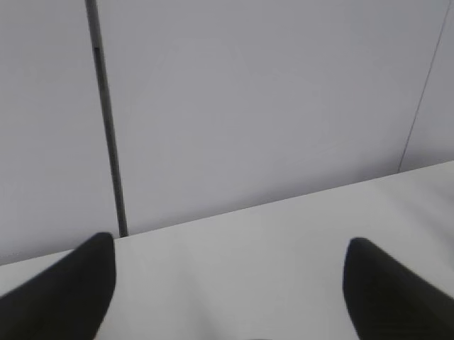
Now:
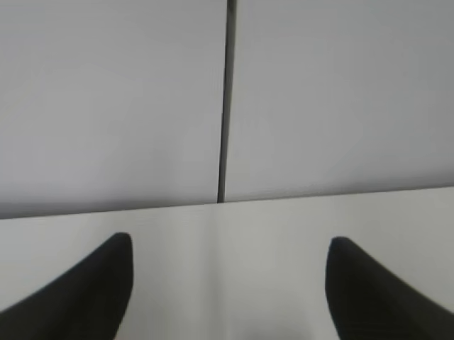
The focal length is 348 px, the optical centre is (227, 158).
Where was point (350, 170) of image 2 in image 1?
[259, 175]
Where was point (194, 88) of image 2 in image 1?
[63, 82]
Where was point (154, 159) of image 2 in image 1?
[29, 184]
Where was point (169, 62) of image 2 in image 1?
[27, 50]
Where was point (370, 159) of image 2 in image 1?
[276, 160]
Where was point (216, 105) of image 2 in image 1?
[95, 103]
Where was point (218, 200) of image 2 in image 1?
[122, 235]
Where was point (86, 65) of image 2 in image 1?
out of view
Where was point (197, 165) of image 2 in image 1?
[86, 186]
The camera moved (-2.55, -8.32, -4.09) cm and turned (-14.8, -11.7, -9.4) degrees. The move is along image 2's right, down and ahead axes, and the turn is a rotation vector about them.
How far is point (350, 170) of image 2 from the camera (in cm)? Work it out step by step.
Same point in image 1: (259, 175)
Lens distortion: small
Corrected for the turn = (259, 175) rotated by (14.8, 11.7, 9.4) degrees = (339, 94)
Shift in y = 94 - 170 = -76 px
Pixels from centre = 94 - 158 = -64 px
Depth = (focal length * move down - pixels from centre * move ahead) / shift = (348 * (-8.32) - (-64) * (-4.09)) / (-76) = (-2895.36 - 261.76) / (-76) = -3157.12 / (-76) = 41.5 cm
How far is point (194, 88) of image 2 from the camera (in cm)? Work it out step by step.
Same point in image 1: (63, 82)
Lens distortion: small
Corrected for the turn = (63, 82) rotated by (14.8, 11.7, 9.4) degrees = (153, -33)
Shift in y = -33 - 88 = -121 px
Pixels from centre = -33 - 158 = -191 px
Depth = (focal length * move down - pixels from centre * move ahead) / shift = (348 * (-8.32) - (-191) * (-4.09)) / (-121) = (-2895.36 - 781.19) / (-121) = -3676.55 / (-121) = 30.4 cm
